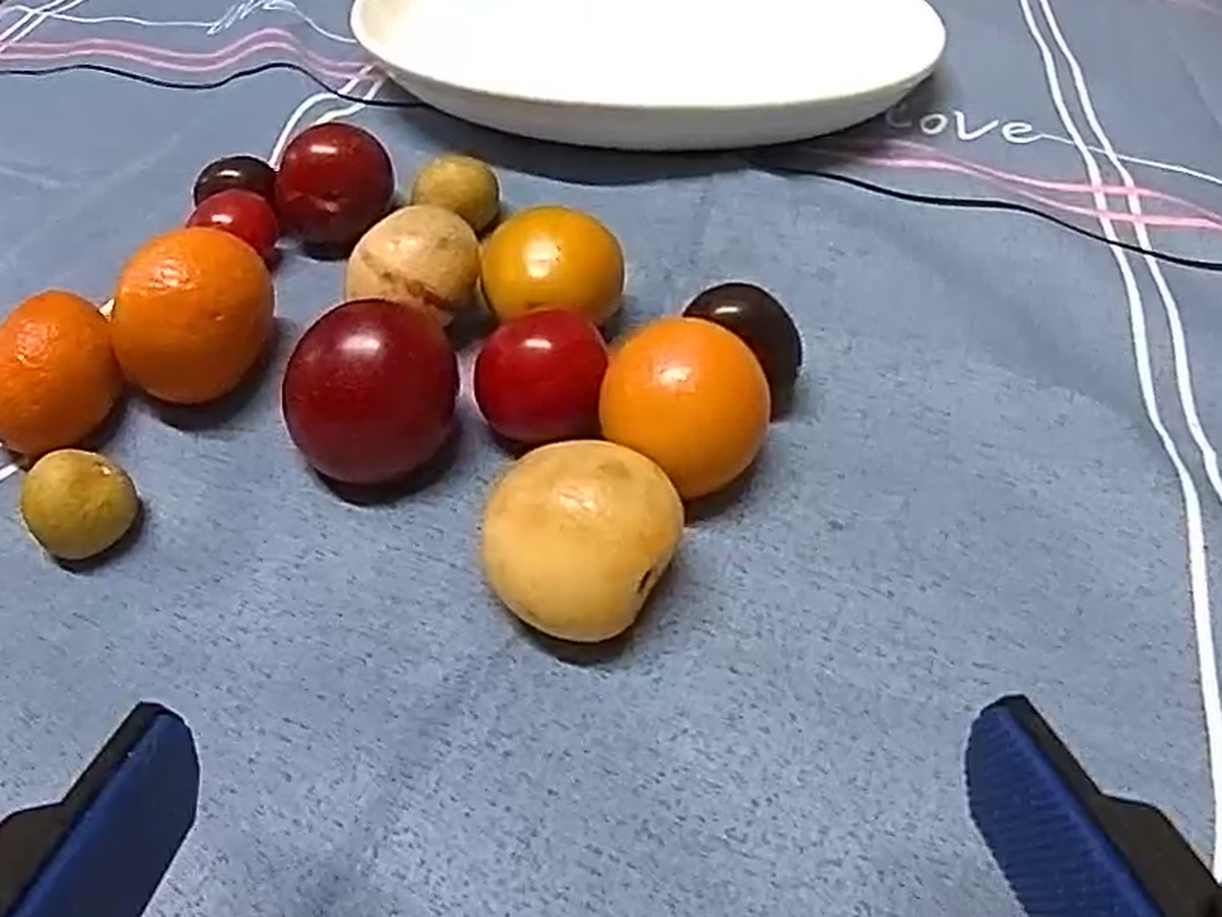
To crop the small yellow fruit seen at (445,173) out of the photo while keeping the pale yellow fruit seen at (586,518), which edge should you trim from: bottom or top?
[A] top
[B] bottom
A
If pixel rows were numbered from the bottom of the photo upward, which of the small yellow fruit seen at (445,173) or the orange seen at (686,396) would sit on a lower-numbered row?
[A] the small yellow fruit
[B] the orange
B
Suppose the lens is sharp at the distance of the pale yellow fruit seen at (586,518). Is the small yellow fruit seen at (445,173) blurry from being in front of the focus or behind the focus?
[A] in front of the focus
[B] behind the focus
B
